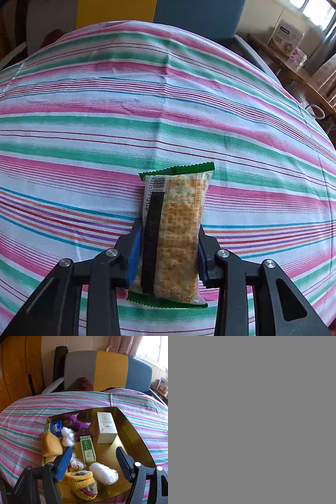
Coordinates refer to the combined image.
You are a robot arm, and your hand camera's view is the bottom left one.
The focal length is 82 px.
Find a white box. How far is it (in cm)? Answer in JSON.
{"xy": [107, 428], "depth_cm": 23.5}
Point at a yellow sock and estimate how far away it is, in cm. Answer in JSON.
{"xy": [82, 483], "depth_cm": 13.4}
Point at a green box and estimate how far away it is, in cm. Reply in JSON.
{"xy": [88, 449], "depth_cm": 20.6}
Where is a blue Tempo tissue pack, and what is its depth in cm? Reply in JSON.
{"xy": [56, 428], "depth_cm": 25.1}
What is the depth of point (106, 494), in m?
0.153
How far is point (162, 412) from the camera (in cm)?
45.8
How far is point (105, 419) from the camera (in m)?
0.259
